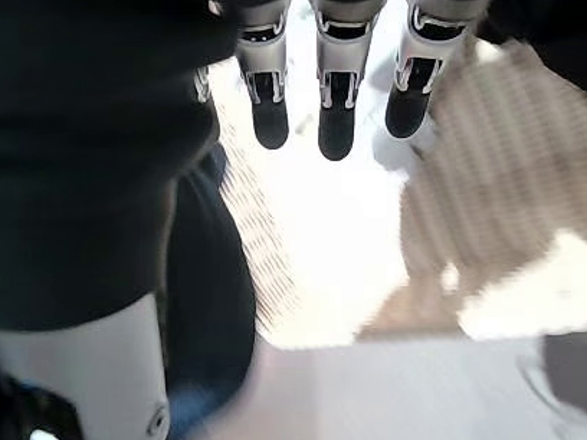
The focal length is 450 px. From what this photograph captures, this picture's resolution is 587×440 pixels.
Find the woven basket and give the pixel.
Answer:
[554, 170]

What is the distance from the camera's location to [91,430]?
0.282 ft

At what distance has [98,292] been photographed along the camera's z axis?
0.072 meters

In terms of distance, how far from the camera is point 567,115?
0.799 feet

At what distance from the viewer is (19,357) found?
0.248 feet

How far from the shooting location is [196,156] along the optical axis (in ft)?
0.226

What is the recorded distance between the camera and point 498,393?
2.162 ft

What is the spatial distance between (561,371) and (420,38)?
0.631m

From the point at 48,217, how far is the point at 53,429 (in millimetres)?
51

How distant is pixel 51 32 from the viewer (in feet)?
0.161

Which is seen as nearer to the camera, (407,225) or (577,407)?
(407,225)

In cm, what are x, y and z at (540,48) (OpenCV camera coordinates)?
(11.3, -7.8, 22.4)

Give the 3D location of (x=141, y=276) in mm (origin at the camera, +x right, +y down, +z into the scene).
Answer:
(-26, 10, 75)

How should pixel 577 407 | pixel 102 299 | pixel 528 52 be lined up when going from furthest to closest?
pixel 577 407 > pixel 528 52 > pixel 102 299

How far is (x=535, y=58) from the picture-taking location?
24.6cm

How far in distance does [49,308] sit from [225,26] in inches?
1.98

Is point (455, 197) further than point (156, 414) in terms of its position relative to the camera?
Yes
